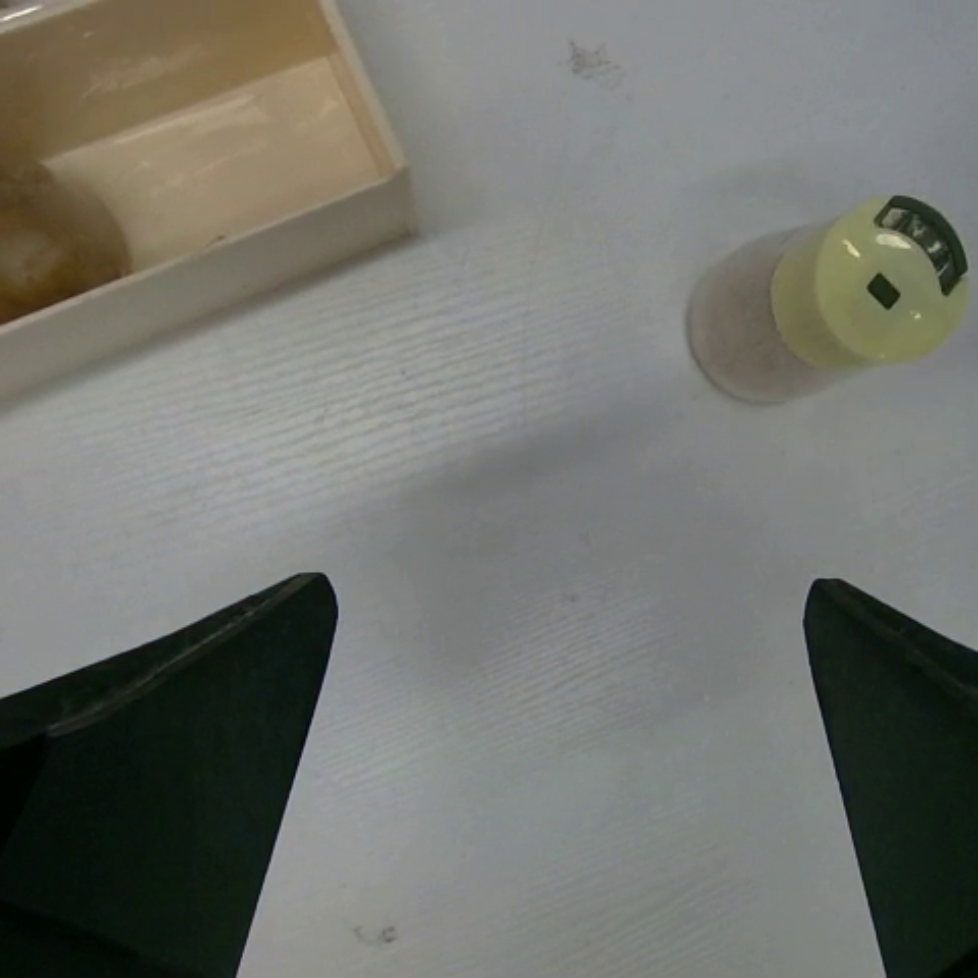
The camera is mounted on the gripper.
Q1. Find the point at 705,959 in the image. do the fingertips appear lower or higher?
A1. higher

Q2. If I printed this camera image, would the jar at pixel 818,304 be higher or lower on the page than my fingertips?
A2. higher

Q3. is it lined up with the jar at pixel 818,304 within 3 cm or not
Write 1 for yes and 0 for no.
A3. 0

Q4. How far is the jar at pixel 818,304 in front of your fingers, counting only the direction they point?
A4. 10 cm

